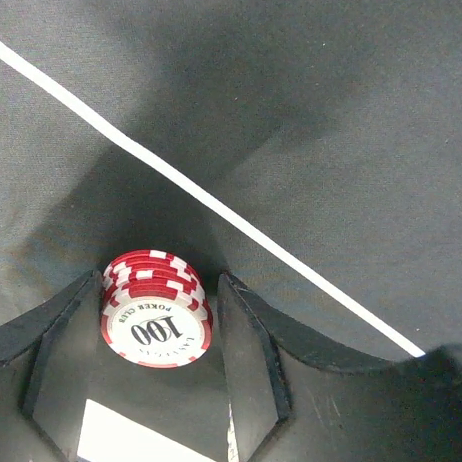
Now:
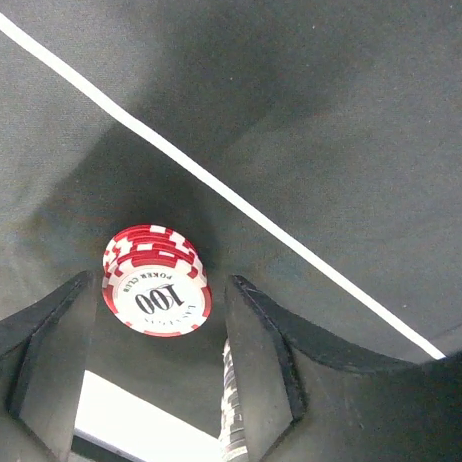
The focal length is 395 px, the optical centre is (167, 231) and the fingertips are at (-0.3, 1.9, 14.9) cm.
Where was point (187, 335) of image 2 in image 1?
[184, 366]
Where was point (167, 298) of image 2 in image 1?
[165, 330]
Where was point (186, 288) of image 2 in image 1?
[185, 320]
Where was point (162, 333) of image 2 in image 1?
[158, 364]
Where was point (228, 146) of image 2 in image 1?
[232, 169]
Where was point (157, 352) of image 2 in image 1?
[157, 380]
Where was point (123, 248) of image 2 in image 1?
[121, 274]
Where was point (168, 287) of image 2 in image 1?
[166, 319]
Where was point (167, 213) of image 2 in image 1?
[167, 238]
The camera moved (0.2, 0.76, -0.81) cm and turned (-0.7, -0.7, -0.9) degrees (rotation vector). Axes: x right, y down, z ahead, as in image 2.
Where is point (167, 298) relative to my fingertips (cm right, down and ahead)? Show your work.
Same point in image 1: (165, 330)
Lens distortion: small
With the camera's turn undone = (165, 330) rotated by (0.7, 0.7, 0.9) degrees = (168, 325)
Parallax in y = 325 - 298 = 27 px
Pixels from centre = 325 - 231 = 94 px
Depth = (focal length · move down - pixels from centre · move ahead) / parallax = (395 · 0.76 - 94 · (-0.81)) / 27 = (300.2 - (-76.14)) / 27 = 376.34 / 27 = 13.9 cm
Right of the camera = (x - centre x) · depth / focal length = (167 - 167) · 13.9 / 395 = 0.0 cm
Down from the camera = (y - centre y) · depth / focal length = (298 - 231) · 13.9 / 395 = 2.4 cm
Offset = (right, down, depth) - fingertips = (0.0, 2.4, 13.9) - (-0.3, 1.9, 14.9) = (0.3, 0.5, -1.0) cm
Between the fingers? yes
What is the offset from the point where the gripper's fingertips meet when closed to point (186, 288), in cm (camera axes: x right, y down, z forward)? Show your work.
Same point in image 1: (185, 320)
Lens distortion: small
With the camera's turn undone = (185, 320) rotated by (0.7, 0.7, 0.9) degrees = (188, 315)
Parallax in y = 315 - 288 = 27 px
Pixels from centre = 315 - 231 = 84 px
Depth = (focal length · move down - pixels from centre · move ahead) / parallax = (395 · 0.76 - 84 · (-0.81)) / 27 = (300.2 - (-68.04)) / 27 = 368.24 / 27 = 13.6 cm
Right of the camera = (x - centre x) · depth / focal length = (186 - 167) · 13.6 / 395 = 0.7 cm
Down from the camera = (y - centre y) · depth / focal length = (288 - 231) · 13.6 / 395 = 2.0 cm
Offset = (right, down, depth) - fingertips = (0.7, 2.0, 13.6) - (-0.3, 1.9, 14.9) = (1.0, 0.1, -1.3) cm
Between the fingers? yes
